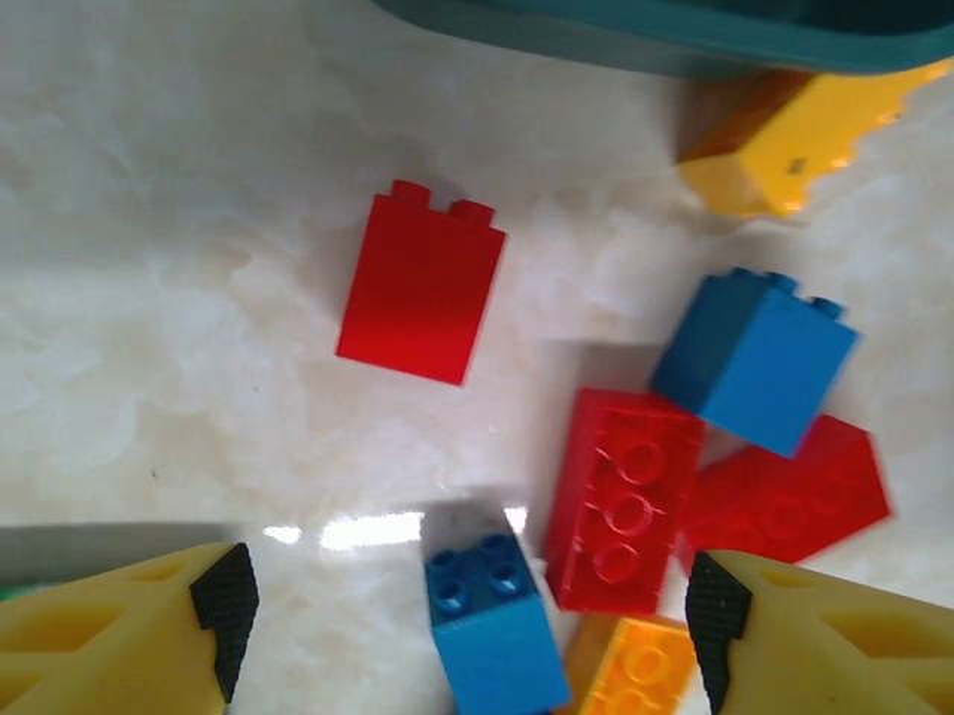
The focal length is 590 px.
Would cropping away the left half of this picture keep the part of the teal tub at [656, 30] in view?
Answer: yes
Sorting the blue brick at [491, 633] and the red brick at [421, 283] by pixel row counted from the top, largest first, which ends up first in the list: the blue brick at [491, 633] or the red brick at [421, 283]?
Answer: the blue brick
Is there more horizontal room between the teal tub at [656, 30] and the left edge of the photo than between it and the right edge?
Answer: yes
